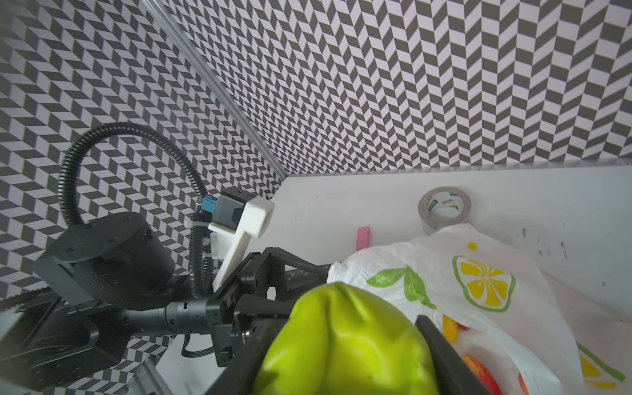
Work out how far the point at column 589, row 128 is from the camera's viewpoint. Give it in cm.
39.2 centimeters
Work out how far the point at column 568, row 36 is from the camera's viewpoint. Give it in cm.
32.6 centimeters
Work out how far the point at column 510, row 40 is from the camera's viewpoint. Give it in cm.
35.5 centimeters
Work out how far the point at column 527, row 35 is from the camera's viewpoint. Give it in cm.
34.3 centimeters
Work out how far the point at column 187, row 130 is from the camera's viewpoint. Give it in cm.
72.0 centimeters
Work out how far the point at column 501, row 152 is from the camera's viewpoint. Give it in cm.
48.7 centimeters
